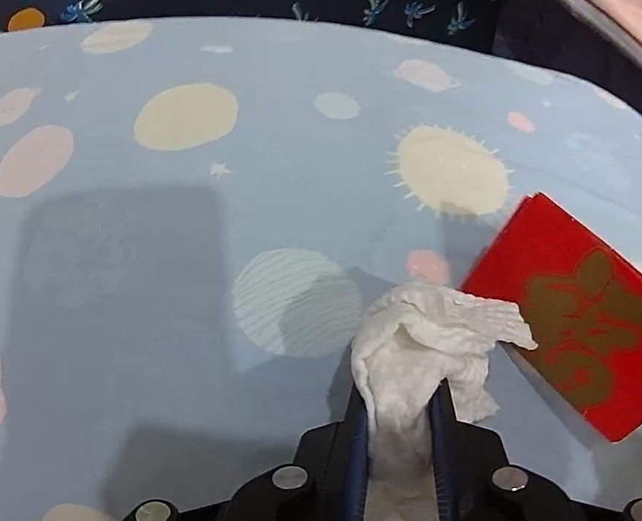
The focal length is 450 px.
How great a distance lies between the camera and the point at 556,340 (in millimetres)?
148

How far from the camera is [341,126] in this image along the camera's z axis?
0.735 feet

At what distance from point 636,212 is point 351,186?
0.182 metres

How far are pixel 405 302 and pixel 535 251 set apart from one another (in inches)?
2.38

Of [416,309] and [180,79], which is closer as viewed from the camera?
[416,309]

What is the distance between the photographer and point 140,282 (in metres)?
0.163

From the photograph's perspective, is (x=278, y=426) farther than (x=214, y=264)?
No

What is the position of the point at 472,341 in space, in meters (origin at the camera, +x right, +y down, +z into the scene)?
(0.041, 0.022, 0.117)

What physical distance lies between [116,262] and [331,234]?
8.8cm

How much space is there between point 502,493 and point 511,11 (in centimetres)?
71.3

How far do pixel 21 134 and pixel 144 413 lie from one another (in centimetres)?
17.0

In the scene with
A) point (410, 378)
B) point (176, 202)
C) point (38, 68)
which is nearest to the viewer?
point (410, 378)

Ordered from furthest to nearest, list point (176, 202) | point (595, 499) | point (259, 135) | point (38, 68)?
point (38, 68) > point (259, 135) > point (176, 202) > point (595, 499)

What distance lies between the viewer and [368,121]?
0.230m

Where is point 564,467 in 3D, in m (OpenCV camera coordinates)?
(0.090, 0.080, 0.142)

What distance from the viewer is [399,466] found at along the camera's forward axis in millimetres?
105

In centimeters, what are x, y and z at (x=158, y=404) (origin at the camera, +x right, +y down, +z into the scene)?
(-5.5, 4.7, 14.0)

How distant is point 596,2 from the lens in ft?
1.230

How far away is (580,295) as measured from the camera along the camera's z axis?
0.139 meters

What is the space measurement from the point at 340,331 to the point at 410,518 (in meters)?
0.073

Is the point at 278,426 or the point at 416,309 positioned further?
the point at 278,426

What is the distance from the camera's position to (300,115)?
22.5cm

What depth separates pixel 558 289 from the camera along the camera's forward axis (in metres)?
0.144
